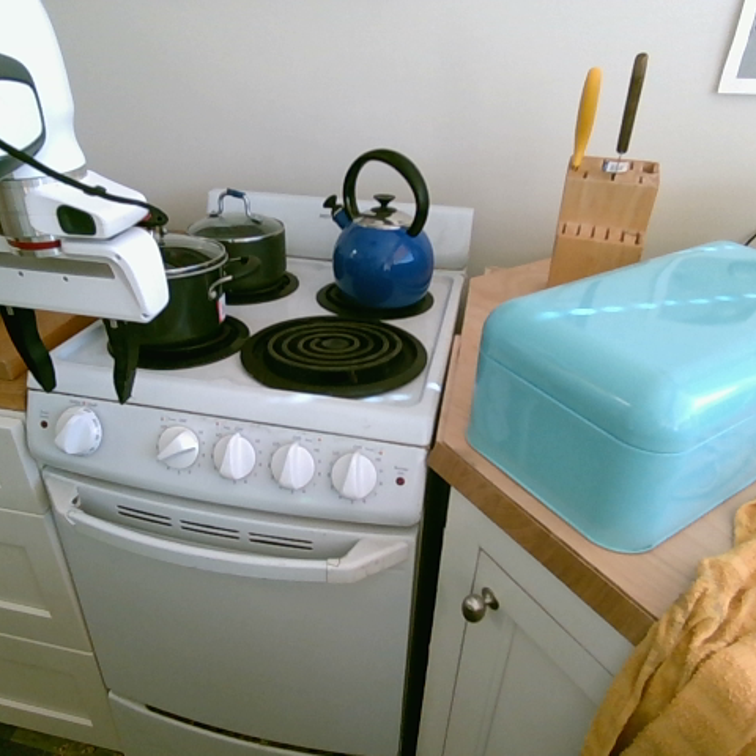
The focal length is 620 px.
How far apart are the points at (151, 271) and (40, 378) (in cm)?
18.5
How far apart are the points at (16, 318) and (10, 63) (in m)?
0.245
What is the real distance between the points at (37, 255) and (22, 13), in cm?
18.4
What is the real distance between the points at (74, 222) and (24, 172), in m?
0.049
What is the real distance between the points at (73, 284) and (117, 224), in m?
0.081
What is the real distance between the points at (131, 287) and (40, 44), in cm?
18.4
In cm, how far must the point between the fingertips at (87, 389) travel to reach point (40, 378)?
4.6
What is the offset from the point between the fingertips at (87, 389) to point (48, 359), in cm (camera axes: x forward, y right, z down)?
-0.2, -3.8, -3.0
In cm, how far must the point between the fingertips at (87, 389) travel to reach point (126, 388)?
5.0
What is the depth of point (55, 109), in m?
0.469
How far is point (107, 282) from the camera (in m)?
0.524
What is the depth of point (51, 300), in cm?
54.8
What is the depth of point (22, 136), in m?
0.419
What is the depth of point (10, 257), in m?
0.540
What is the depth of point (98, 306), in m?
0.539
